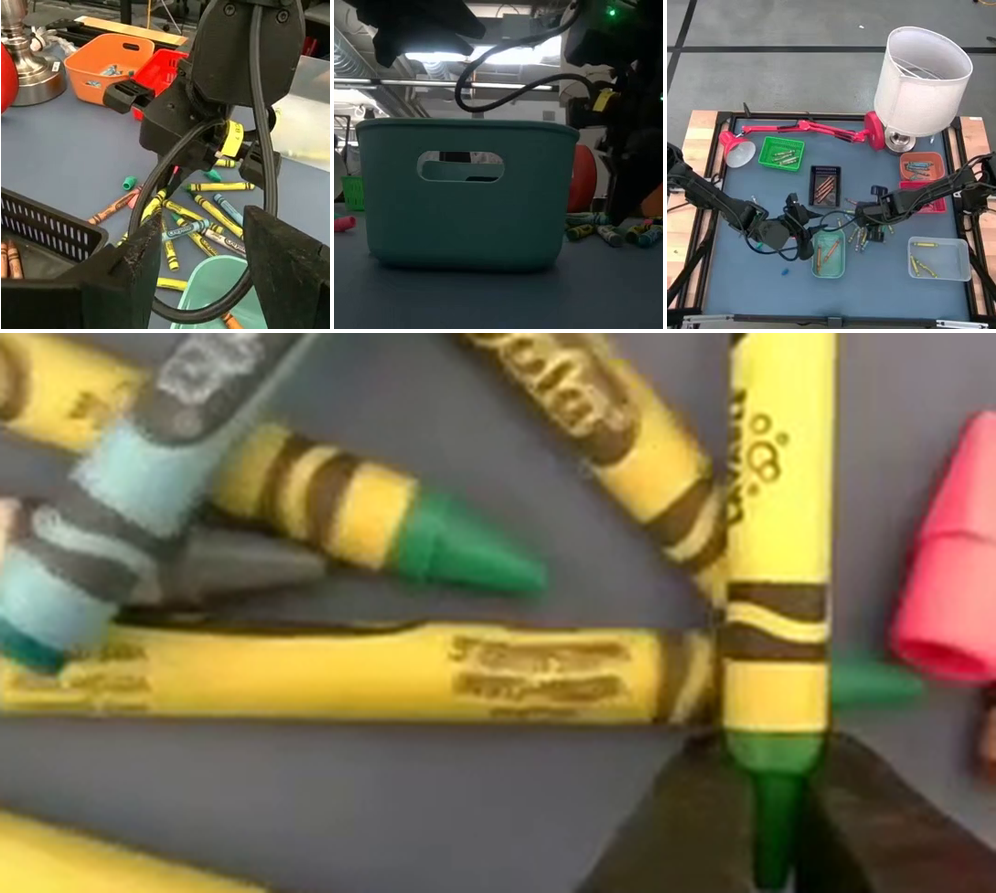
Input: Checking: how far is the short pink stub at (x=978, y=548) from my camera right now?
Output: 10.3 centimetres
Input: Estimate how far from the lens point (x=344, y=681) is.
Output: 10.4 centimetres
Input: From the camera, how far is the yellow crayon at (x=784, y=357)?
Output: 9.4 centimetres
Input: Tell me the distance from the viewpoint to point (x=543, y=681).
Output: 10.4 centimetres
Input: What is the distance between the camera and point (x=519, y=427)?
Output: 11.0 centimetres
Input: Using depth, how far is the short pink stub at (x=978, y=548) from the yellow crayon at (x=784, y=357)?
Output: 2.6 centimetres
